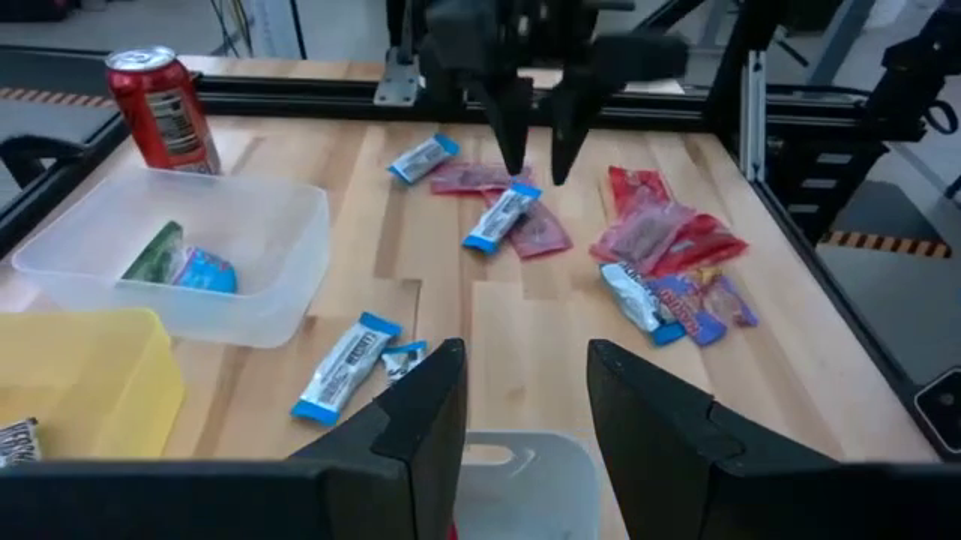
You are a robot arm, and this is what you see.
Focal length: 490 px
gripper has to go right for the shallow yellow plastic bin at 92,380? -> No
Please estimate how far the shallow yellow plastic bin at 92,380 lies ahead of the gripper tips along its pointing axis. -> 18.9 cm
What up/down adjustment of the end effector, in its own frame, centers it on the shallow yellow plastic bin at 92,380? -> 12.6 cm down
